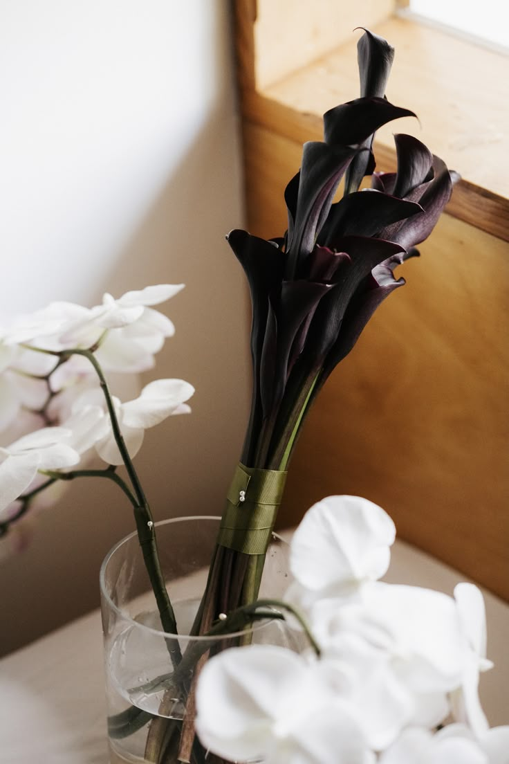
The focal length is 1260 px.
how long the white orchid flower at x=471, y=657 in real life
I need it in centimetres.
approx. 8.5 cm

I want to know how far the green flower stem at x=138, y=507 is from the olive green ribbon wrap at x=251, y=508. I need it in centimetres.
approx. 9.4 cm

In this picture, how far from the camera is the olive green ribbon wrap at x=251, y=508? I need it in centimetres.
approx. 83.3 cm

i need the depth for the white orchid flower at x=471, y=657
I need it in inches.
approx. 27.4 in

